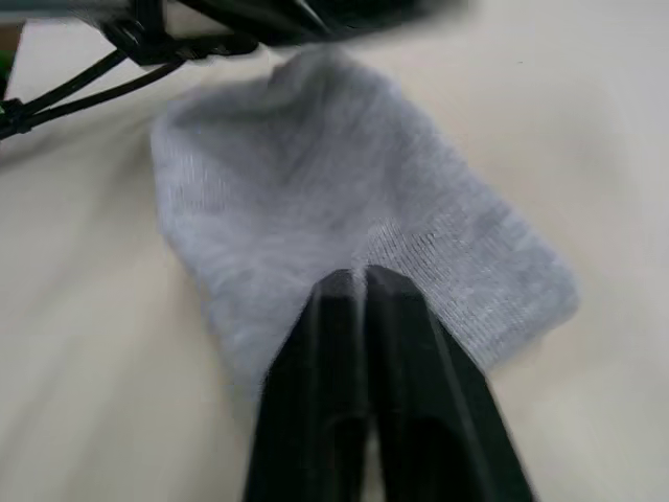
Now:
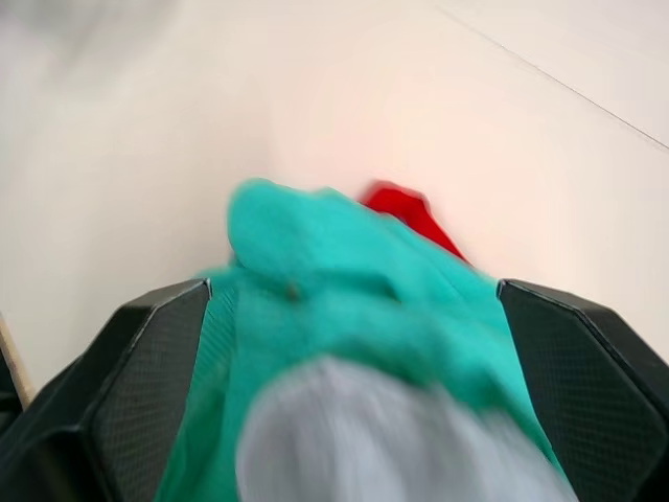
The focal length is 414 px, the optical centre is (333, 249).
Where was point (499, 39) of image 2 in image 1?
out of view
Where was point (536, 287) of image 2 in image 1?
on the gripper
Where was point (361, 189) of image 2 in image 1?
out of view
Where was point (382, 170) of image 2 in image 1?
out of view
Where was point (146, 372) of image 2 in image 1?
on the gripper
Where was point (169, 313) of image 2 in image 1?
on the gripper
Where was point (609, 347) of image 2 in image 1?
on the gripper
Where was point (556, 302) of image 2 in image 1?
on the gripper
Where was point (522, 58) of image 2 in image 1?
out of view
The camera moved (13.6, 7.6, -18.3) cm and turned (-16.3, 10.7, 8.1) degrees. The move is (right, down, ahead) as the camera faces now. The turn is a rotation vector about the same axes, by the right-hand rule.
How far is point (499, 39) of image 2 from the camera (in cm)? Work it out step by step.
Match in image 1: out of view, so can't triangulate
Depth by eye ≈ 32.0 cm
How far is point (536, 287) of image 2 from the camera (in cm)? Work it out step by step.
Match in image 1: it moves with the camera, so can't triangulate
Depth by eye ≈ 9.5 cm
